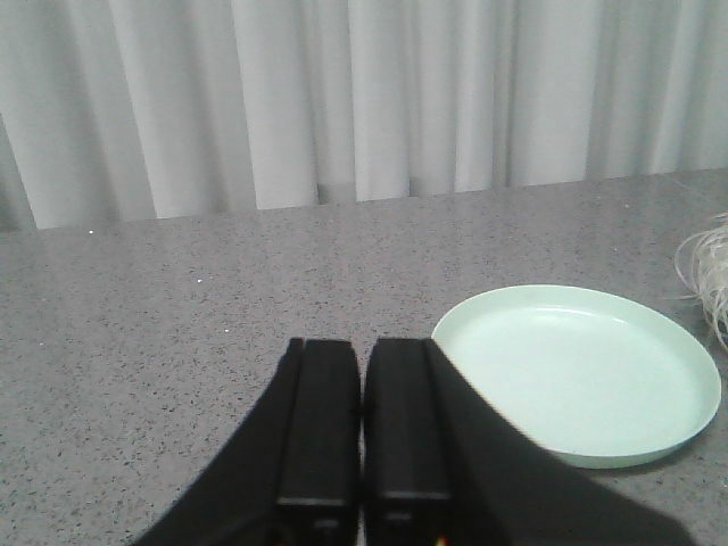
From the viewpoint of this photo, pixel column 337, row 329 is 47 cm away.
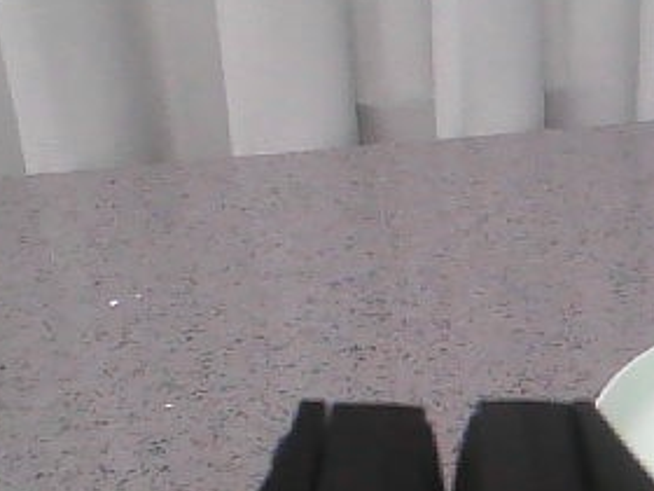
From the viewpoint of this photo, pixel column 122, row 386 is 51 cm away.
